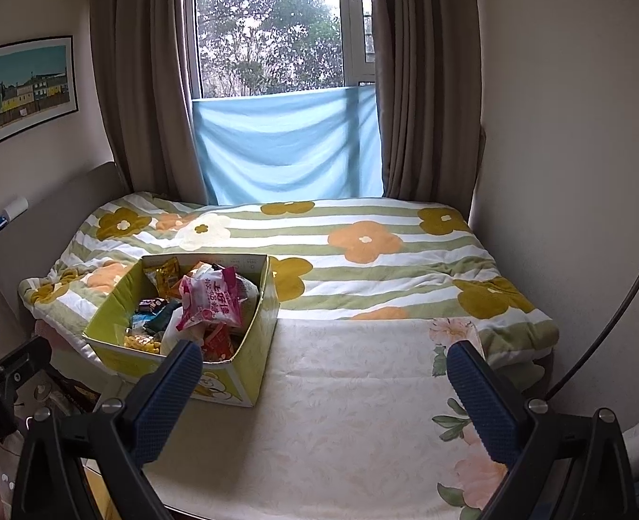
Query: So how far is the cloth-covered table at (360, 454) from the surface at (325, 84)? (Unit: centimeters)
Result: 170.5 cm
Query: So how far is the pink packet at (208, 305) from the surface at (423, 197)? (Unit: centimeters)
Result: 139.2 cm
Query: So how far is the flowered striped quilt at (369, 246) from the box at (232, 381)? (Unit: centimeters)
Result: 83.6 cm
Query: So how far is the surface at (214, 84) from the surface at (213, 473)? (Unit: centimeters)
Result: 186.8 cm
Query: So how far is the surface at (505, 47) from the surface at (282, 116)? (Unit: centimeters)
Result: 122.2 cm
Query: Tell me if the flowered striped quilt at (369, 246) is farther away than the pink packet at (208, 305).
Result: yes
